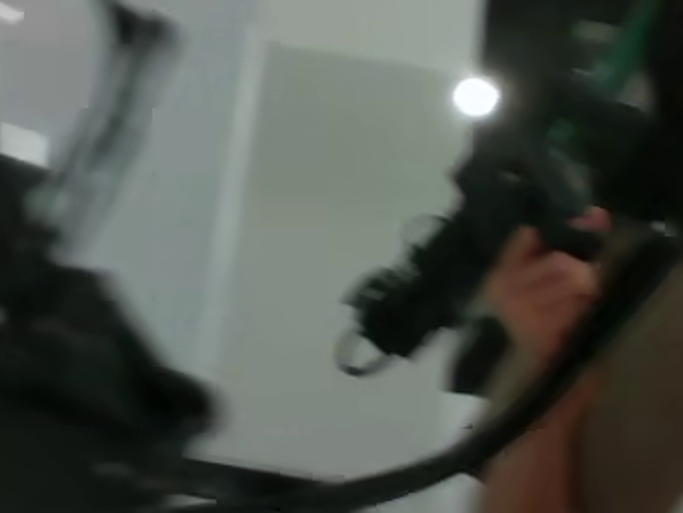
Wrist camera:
<question>What's the depth to the surface at (387, 63) (feet)?</question>
<answer>Approximately 6.7 feet</answer>
<question>How far is the surface at (223, 77) away from the surface at (361, 31) (feet)?</question>
<answer>Approximately 3.9 feet</answer>
<question>What is the depth separation between the surface at (223, 77) and the surface at (351, 63), the farther of the two (feet)?</question>
<answer>Approximately 3.7 feet</answer>
